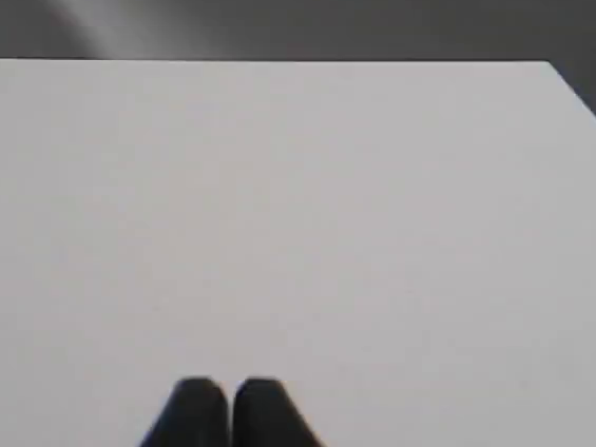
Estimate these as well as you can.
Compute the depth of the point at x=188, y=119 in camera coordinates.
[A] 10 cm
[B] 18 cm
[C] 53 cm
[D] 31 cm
[C] 53 cm
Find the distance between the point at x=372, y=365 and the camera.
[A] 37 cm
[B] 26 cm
[A] 37 cm
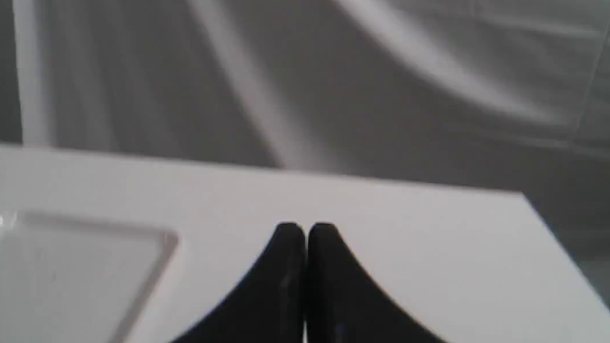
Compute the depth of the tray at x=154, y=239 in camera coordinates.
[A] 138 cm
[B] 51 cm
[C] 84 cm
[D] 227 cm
[B] 51 cm
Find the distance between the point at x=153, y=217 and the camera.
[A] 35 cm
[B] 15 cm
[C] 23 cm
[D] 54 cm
[D] 54 cm
